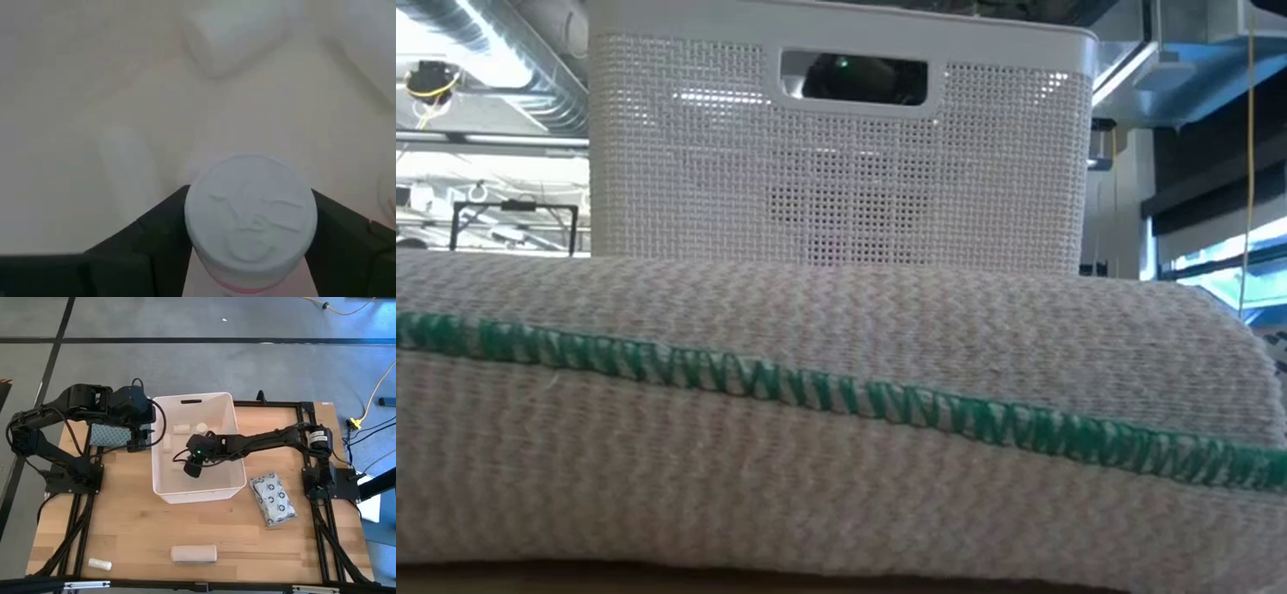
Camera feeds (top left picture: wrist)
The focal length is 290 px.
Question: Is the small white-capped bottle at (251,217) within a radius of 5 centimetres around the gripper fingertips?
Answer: Yes

